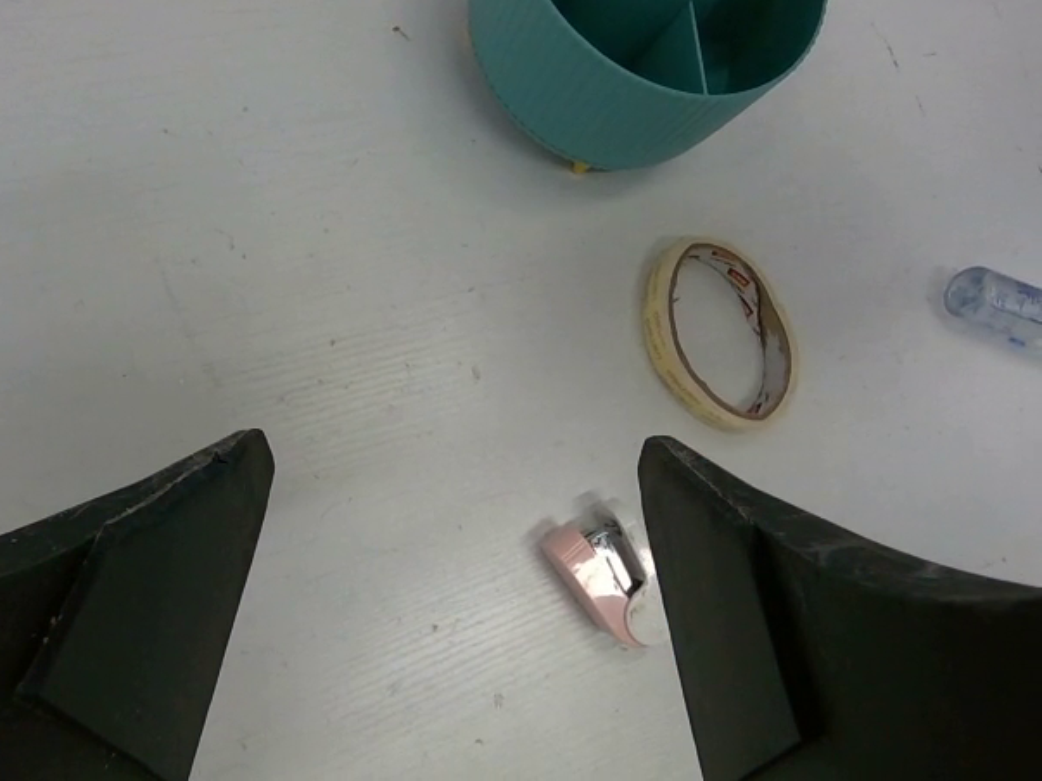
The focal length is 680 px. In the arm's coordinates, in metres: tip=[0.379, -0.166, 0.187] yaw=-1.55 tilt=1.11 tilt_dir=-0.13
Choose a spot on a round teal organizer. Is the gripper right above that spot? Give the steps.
Round teal organizer: pixel (564, 45)
Spot straight below the gripper: (362, 480)
Error right in the picture ≈ 0.061 m
Error up in the picture ≈ 0.167 m
Picture right, in the arm's axes = (cos(yaw), sin(yaw)) = (cos(-1.55), sin(-1.55)) = (0.021, -1.000)
Picture up, in the arm's axes = (-sin(yaw), cos(yaw)) = (1.000, 0.021)
Move = error right × picture right + error up × picture up = 0.061 × (0.021, -1.000) + 0.167 × (1.000, 0.021) = (0.168, -0.057) m
New position = tip + move = (0.379, -0.166) + (0.168, -0.057) = (0.547, -0.223) m
Length of the move = √(0.168² + (-0.057)²) = 0.177 m
Lined up (within 0.02 m)? 0.177 ≥ 0.02, so no
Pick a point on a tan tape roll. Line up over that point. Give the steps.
Tan tape roll: pixel (762, 313)
Spot straight below the gripper: (362, 480)
Error right in the picture ≈ 0.210 m
Error up in the picture ≈ 0.092 m
Picture right, in the arm's axes = (cos(yaw), sin(yaw)) = (cos(-1.55), sin(-1.55)) = (0.021, -1.000)
Picture up, in the arm's axes = (-sin(yaw), cos(yaw)) = (1.000, 0.021)
Move = error right × picture right + error up × picture up = 0.210 × (0.021, -1.000) + 0.092 × (1.000, 0.021) = (0.096, -0.208) m
New position = tip + move = (0.379, -0.166) + (0.096, -0.208) = (0.475, -0.374) m
Length of the move = √(0.096² + (-0.208)²) = 0.229 m
Lined up before the move (within 0.02 m)? 0.229 ≥ 0.02, so no
